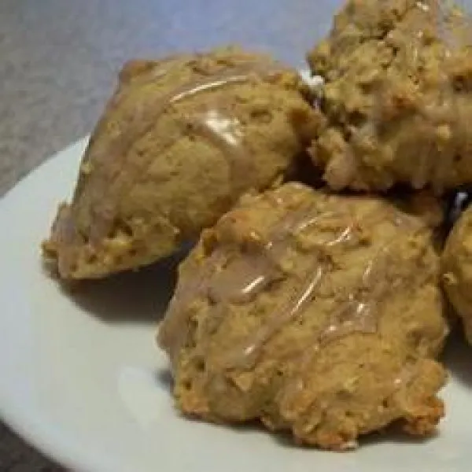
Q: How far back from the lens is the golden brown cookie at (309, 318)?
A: 0.415 m.
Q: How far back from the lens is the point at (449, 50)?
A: 0.439 m.
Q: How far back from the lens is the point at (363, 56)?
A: 0.446 m.
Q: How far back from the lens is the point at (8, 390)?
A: 0.423 m.
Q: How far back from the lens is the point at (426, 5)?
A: 0.454 m.
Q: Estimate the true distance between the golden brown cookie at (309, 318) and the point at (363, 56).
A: 0.068 m.
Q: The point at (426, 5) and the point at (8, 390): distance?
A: 0.132 m.
